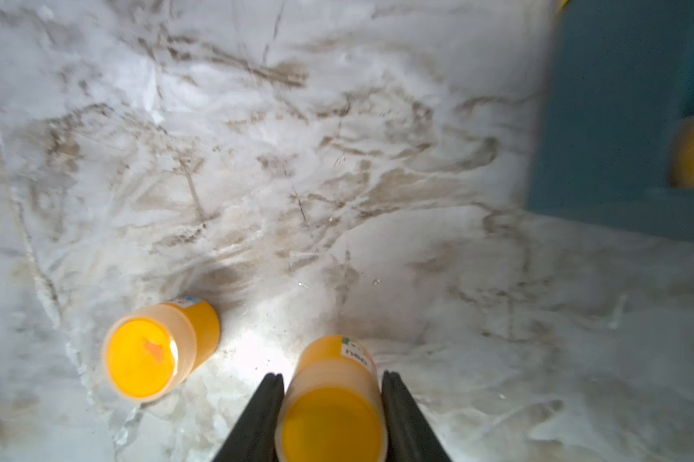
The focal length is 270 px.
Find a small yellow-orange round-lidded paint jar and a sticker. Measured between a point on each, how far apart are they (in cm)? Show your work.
Small yellow-orange round-lidded paint jar: at (160, 342), depth ≈ 10.7 cm
Sticker: at (187, 301), depth ≈ 13.0 cm
Gap in the image plane ≈ 1.0 cm
Depth gap = 13.0 − 10.7 = 2.3 cm
Distance = √(gap in the image plane² + depth gap²) = √(1.0² + 2.3²) = 2.5 cm
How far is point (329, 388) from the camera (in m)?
0.073
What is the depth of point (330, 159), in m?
0.138
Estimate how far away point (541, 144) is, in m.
0.130
